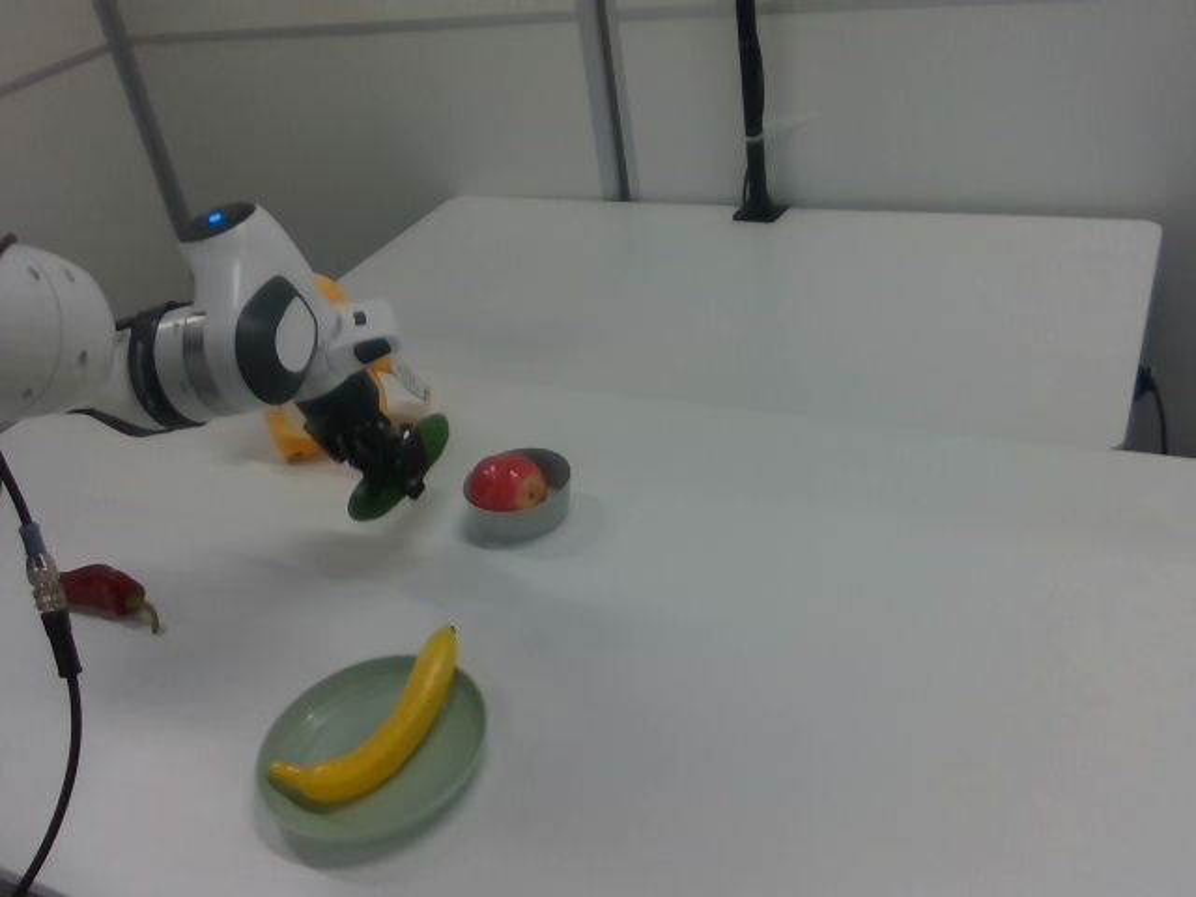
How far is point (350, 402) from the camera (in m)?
1.068
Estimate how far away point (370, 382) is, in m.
1.093
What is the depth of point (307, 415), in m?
1.078
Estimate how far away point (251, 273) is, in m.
0.931
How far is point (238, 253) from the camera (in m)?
0.929
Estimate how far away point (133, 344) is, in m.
0.922
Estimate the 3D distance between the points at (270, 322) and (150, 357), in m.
0.101
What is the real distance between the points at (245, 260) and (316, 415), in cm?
18.7
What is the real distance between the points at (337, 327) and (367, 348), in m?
0.032
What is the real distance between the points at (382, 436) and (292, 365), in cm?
18.6
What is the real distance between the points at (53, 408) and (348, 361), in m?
0.348
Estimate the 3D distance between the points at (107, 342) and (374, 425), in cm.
38.9
